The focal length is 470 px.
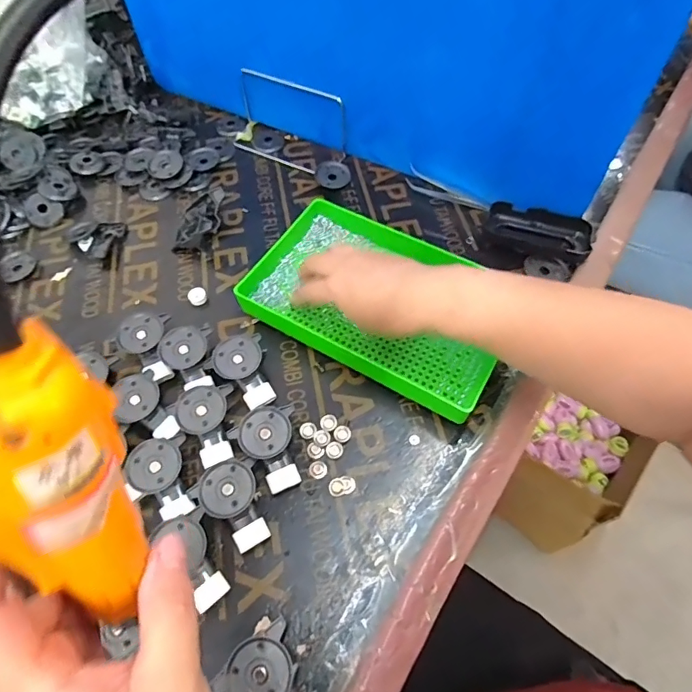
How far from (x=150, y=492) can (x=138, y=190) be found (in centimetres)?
38.1

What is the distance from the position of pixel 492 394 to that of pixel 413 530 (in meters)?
0.141

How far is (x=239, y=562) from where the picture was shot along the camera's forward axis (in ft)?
1.195

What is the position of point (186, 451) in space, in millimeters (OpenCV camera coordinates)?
(-138, 91, 409)

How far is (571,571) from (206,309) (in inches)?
37.92

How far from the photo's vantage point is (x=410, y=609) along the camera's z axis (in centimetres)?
33.8

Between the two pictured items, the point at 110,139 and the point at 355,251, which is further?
the point at 110,139

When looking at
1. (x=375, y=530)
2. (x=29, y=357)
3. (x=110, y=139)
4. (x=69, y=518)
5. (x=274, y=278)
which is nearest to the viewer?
(x=29, y=357)

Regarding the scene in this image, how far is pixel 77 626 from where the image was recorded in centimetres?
20.6

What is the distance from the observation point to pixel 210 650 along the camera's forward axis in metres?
0.336

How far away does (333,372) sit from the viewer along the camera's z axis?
0.446m

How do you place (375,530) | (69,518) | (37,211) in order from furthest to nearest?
1. (37,211)
2. (375,530)
3. (69,518)

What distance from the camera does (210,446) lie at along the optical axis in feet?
1.303

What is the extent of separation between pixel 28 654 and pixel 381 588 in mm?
243

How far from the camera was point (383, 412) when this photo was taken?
42.3cm

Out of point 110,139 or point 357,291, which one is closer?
point 357,291

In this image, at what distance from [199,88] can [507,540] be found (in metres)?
1.003

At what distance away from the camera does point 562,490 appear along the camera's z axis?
0.834 meters

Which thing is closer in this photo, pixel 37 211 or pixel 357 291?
pixel 357 291

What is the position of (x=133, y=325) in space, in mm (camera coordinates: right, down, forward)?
(-199, -19, 445)

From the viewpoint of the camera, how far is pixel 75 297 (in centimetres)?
50.1

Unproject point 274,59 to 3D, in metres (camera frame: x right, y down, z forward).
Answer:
(-0.085, -0.338, 0.559)

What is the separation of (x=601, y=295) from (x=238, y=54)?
498 mm
